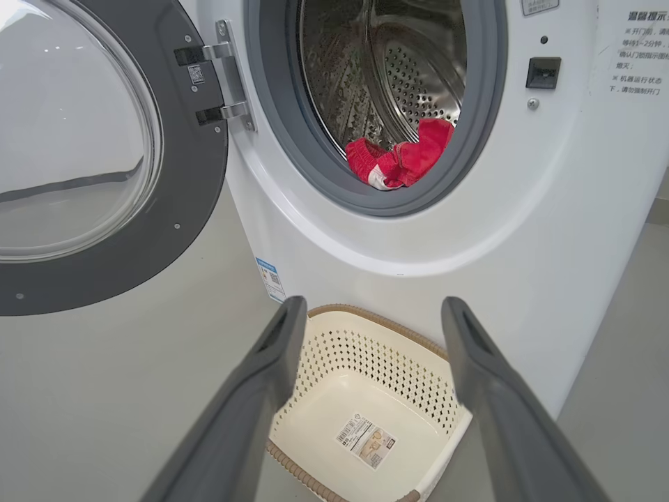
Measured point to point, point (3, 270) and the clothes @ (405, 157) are 502 mm apart.
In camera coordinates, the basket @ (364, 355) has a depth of 554 mm.
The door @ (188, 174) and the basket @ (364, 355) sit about 377 mm from each other.
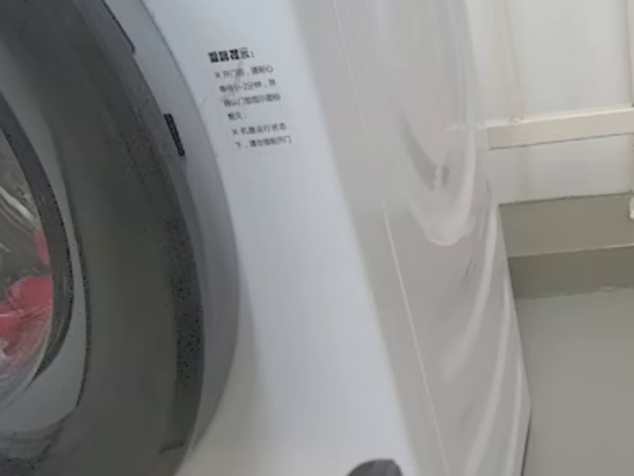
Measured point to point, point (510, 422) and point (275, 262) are 441 mm apart.
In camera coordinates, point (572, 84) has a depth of 1317 mm.
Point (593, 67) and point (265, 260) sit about 1003 mm from each other.
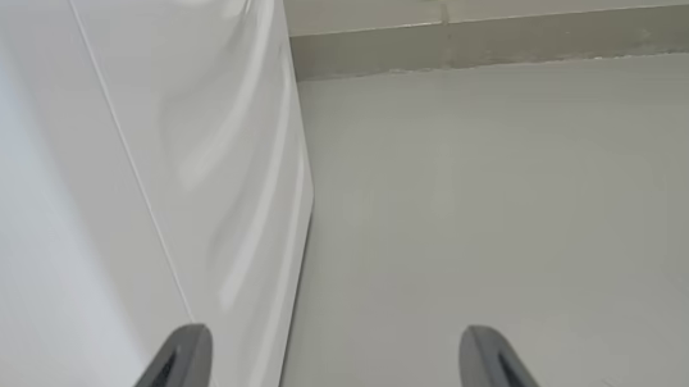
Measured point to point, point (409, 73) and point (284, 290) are 564 mm apart.
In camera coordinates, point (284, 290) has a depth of 578 mm.
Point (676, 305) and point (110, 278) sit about 515 mm from each other.
